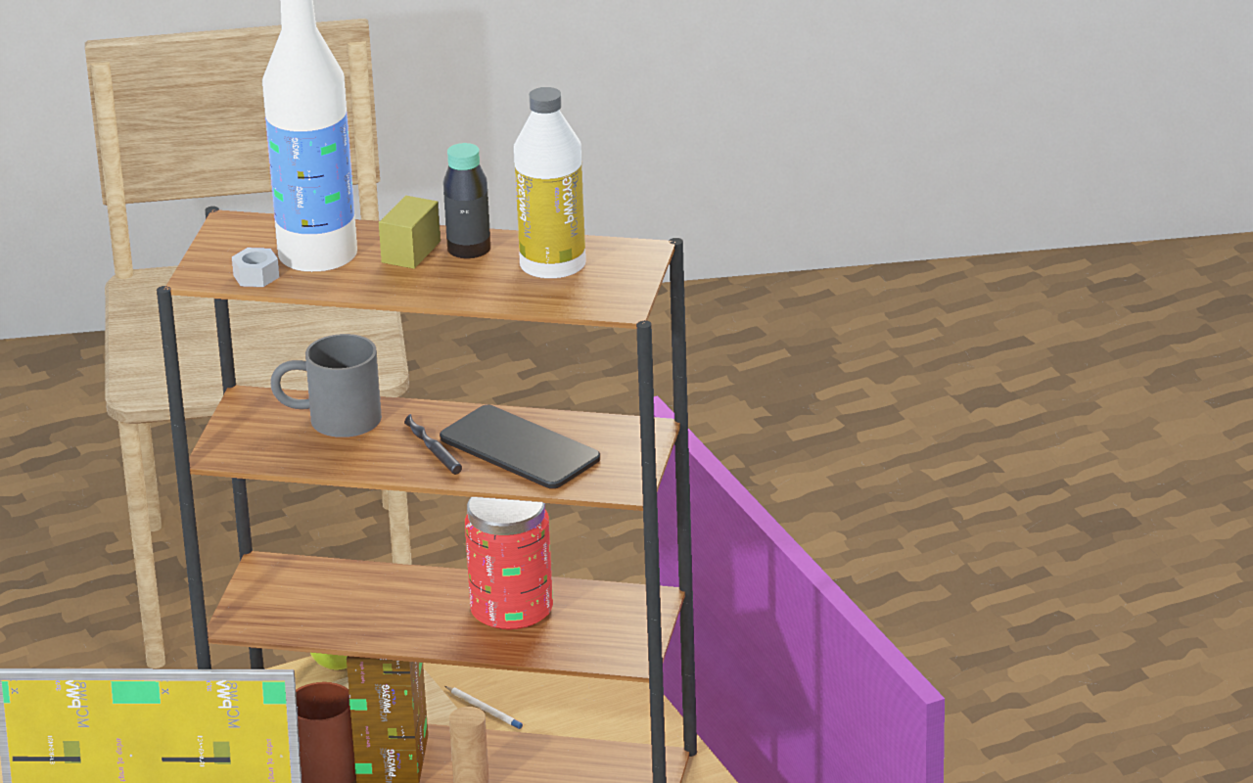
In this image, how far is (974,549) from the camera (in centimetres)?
598.8

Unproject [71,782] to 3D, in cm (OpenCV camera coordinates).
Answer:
(-55.9, 39.4, 388.2)

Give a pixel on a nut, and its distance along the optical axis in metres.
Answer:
(255,267), 3.637 metres

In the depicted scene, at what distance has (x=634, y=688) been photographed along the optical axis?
411.5 cm

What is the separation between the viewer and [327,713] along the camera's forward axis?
4.00 m

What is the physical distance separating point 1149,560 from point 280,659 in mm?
1345

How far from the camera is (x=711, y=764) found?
399.4 centimetres

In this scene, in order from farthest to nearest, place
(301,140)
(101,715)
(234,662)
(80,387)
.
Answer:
(80,387) > (234,662) > (101,715) > (301,140)

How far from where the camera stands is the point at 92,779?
3.88 metres

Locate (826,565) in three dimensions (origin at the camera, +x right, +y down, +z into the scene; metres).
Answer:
(0.310, 0.269, 5.964)

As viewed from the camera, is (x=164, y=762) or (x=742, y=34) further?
(x=742, y=34)

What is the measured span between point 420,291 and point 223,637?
0.46 m

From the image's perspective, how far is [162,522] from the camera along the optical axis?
612.9cm

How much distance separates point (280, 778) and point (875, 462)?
2.48 meters

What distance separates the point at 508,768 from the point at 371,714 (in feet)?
0.54

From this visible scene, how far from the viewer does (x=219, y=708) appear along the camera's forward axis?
3840 mm

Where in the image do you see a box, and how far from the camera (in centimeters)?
[388, 719], 392.3 centimeters

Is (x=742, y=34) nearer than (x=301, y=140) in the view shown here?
No

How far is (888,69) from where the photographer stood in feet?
21.59
